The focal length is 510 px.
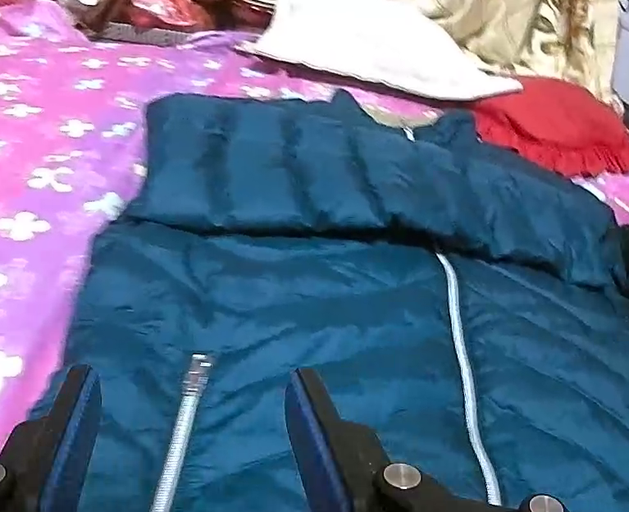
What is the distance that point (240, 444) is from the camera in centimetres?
24.7

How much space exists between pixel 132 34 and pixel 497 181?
0.719m

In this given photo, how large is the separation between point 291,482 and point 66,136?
1.438 feet

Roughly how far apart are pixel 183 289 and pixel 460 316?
20.5 centimetres

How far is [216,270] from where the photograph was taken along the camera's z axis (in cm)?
34.0

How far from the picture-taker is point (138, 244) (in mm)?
337

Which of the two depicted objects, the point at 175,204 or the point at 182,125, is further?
the point at 182,125

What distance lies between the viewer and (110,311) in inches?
11.47

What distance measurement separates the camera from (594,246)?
49.0cm

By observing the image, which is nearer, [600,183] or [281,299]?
[281,299]

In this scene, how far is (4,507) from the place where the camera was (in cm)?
6.2

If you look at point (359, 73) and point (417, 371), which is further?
point (359, 73)

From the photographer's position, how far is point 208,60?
0.746 m

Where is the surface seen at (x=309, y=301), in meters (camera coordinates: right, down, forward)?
(-0.003, 0.030, 0.333)

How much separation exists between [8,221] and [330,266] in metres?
0.268

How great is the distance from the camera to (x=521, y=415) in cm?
30.6

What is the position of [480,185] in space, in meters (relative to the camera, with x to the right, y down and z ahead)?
(0.163, -0.067, 0.471)

